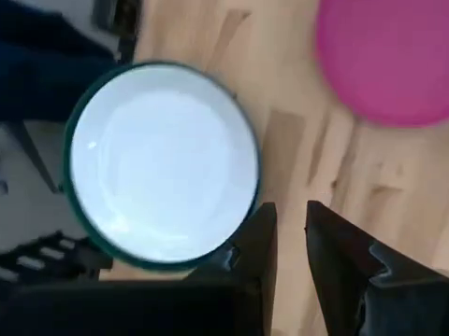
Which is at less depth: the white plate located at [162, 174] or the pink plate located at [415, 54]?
The pink plate.
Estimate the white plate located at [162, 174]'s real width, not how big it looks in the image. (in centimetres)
23.7 cm.
